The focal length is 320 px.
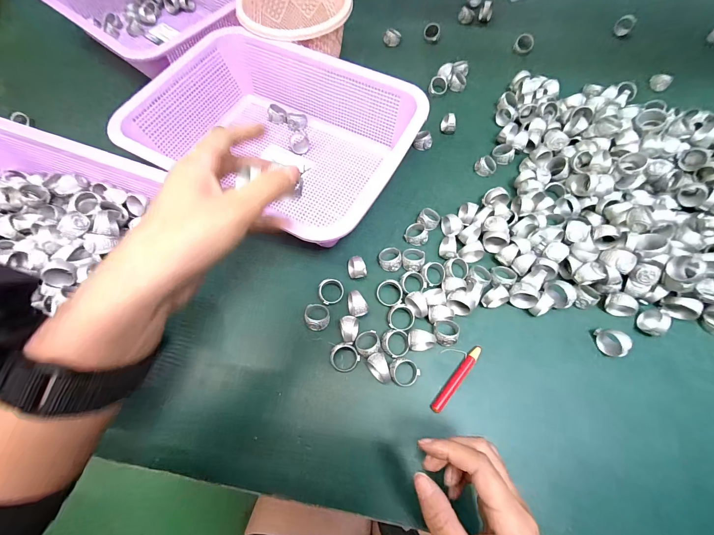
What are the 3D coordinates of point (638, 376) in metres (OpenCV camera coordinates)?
(0.263, 0.102, 0.298)

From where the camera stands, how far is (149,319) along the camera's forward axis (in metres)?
0.160

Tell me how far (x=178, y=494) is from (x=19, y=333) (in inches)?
36.71

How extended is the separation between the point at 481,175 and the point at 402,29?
31.7cm

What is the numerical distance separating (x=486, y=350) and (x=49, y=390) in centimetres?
31.8

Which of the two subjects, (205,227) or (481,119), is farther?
(481,119)

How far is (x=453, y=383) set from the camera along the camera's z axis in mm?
297

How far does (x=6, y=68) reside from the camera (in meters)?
0.524

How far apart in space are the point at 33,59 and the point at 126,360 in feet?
2.249

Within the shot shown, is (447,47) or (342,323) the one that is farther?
(447,47)

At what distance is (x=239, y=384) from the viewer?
31.4cm

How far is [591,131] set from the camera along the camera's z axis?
0.370 metres

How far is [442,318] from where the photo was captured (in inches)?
12.43

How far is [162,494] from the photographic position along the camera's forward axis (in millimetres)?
813

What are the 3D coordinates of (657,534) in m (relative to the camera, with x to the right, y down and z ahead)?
(0.241, 0.215, 0.255)

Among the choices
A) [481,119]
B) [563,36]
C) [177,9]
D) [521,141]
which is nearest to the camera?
[521,141]

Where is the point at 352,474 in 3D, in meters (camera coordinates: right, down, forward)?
(-0.004, 0.181, 0.278)

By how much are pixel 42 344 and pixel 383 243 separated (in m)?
0.288

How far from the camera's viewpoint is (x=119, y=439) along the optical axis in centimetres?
27.0

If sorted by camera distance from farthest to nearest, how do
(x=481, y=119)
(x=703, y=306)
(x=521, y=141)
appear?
(x=481, y=119)
(x=521, y=141)
(x=703, y=306)

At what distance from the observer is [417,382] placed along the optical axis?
0.301 metres

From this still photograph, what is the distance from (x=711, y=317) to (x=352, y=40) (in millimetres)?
575

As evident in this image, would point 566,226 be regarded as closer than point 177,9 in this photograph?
Yes
